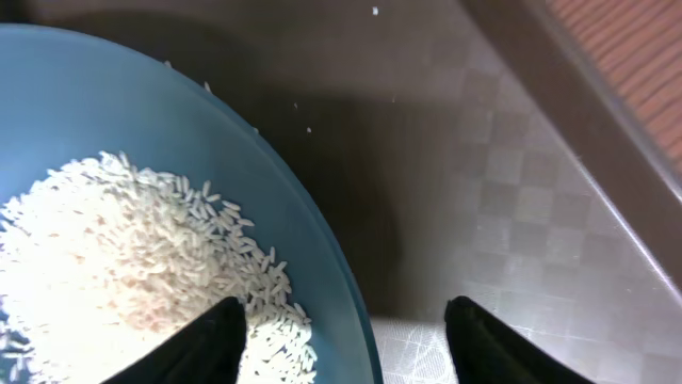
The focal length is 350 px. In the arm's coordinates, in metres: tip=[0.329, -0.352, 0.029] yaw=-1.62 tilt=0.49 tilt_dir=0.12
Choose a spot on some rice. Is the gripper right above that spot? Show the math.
Rice: at (126, 254)
Going straight down, the gripper lands at: (340, 315)
Error right in the image ≈ -0.084 m
Error up in the image ≈ 0.012 m
Image right, in the arm's axes = (cos(yaw), sin(yaw)) = (cos(-1.62), sin(-1.62)) = (-0.049, -0.999)
Image up, in the arm's axes = (-sin(yaw), cos(yaw)) = (0.999, -0.049)
Move = error right × image right + error up × image up = -0.084 × (-0.049, -0.999) + 0.012 × (0.999, -0.049) = (0.016, 0.083) m
New position = tip + move = (0.329, -0.352) + (0.016, 0.083) = (0.345, -0.269) m
Distance to move = √(0.016² + 0.083²) = 0.085 m
Lined up (within 0.02 m)? 0.085 ≥ 0.02, so no
